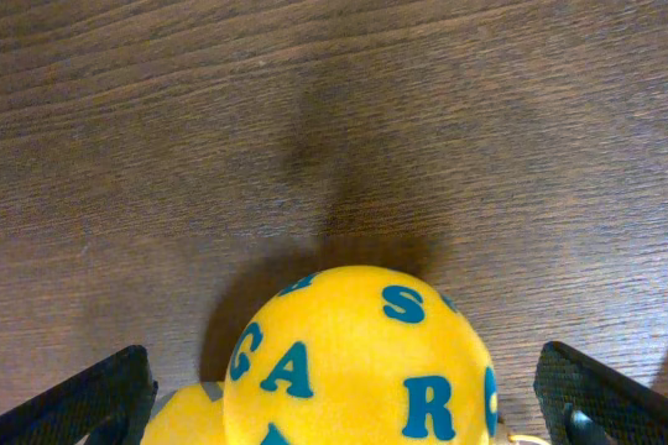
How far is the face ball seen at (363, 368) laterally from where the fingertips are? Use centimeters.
0.4 cm right.
